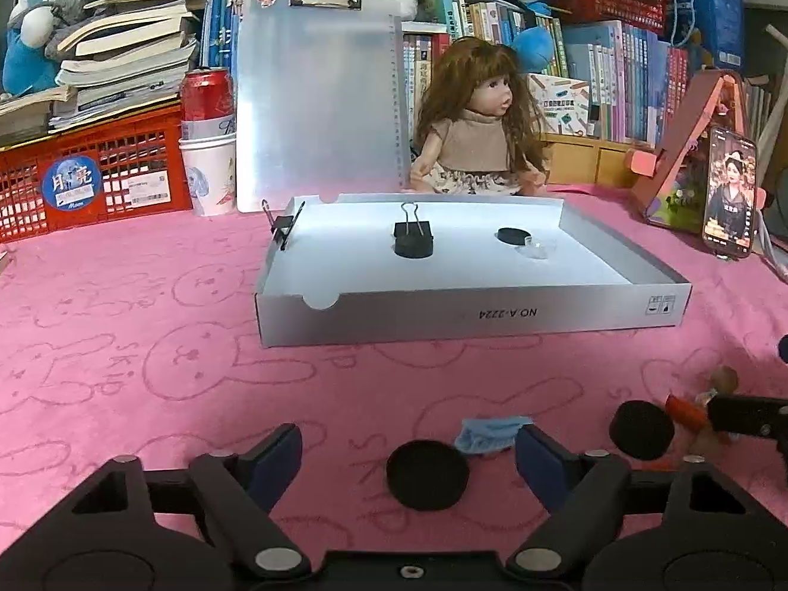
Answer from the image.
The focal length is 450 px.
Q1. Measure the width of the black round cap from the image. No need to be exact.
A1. 34mm.

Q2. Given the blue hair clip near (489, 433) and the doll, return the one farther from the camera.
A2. The doll.

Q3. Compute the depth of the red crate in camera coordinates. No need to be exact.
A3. 469mm.

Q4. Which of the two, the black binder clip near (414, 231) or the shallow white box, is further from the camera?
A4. The black binder clip.

